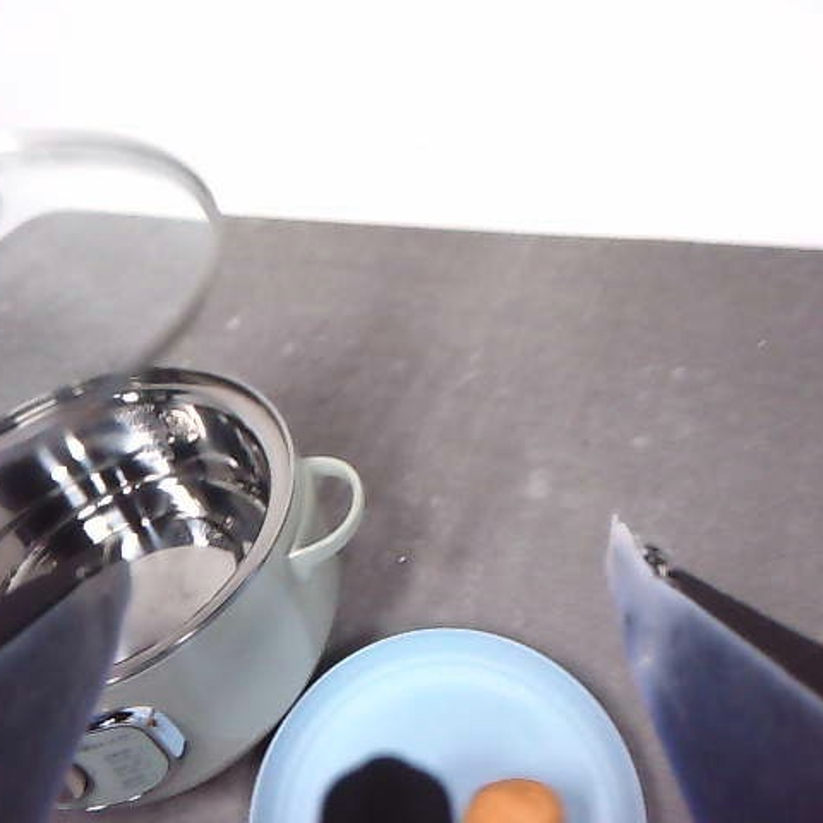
**Question:** From the viewpoint of someone looking back toward the camera, is the shiny pot @ x=179, y=479 on their right or left?
**Answer:** right

**Question:** A hand reaching in from which edge of the photo is more likely to knock the shiny pot @ x=179, y=479, right or left?
**Answer:** left

